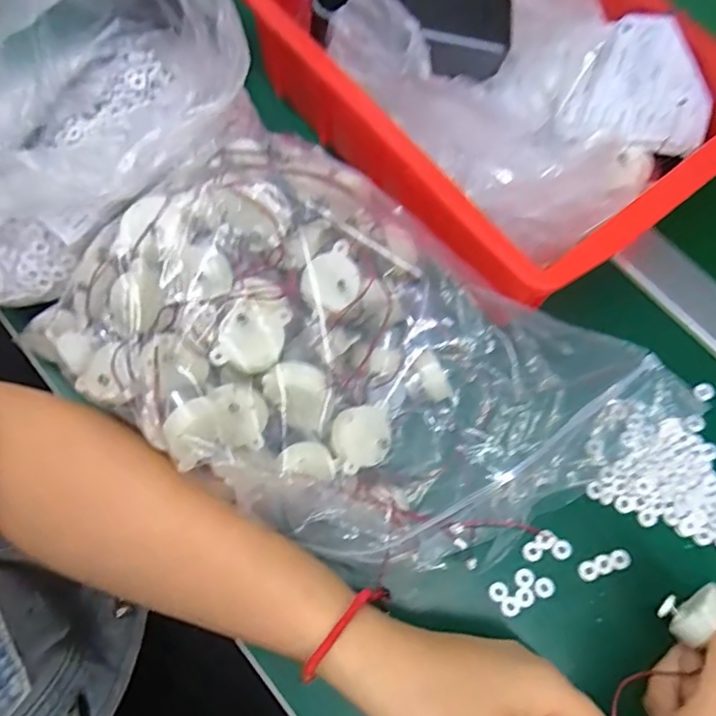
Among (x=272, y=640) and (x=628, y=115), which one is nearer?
(x=272, y=640)

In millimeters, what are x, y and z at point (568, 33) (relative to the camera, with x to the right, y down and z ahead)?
(138, -213, 372)

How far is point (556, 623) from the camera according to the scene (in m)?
0.32

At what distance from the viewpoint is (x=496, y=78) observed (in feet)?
1.25

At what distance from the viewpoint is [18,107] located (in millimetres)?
337

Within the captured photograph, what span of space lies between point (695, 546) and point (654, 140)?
0.846 feet

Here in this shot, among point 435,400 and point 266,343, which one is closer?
point 266,343

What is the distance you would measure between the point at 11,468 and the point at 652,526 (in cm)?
36.0

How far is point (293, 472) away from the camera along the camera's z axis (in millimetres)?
293

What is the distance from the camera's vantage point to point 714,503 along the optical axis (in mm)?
338

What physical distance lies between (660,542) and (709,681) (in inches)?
3.55

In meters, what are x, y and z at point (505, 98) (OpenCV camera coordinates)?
(0.094, -0.165, 0.361)

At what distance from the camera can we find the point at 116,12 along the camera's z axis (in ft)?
1.18

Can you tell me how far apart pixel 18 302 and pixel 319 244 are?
199mm

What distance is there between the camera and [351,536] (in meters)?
0.29

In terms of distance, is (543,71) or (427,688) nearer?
(427,688)

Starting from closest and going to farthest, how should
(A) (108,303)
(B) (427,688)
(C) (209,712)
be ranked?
1. (B) (427,688)
2. (A) (108,303)
3. (C) (209,712)

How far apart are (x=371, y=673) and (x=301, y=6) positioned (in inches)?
15.81

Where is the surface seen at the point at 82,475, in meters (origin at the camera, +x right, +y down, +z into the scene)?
(-0.138, 0.059, 0.277)

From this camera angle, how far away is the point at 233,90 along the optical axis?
285 millimetres

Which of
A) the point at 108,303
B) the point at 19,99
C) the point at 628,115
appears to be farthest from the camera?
the point at 628,115

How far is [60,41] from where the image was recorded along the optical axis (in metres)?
0.36

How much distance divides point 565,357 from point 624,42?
0.682 feet
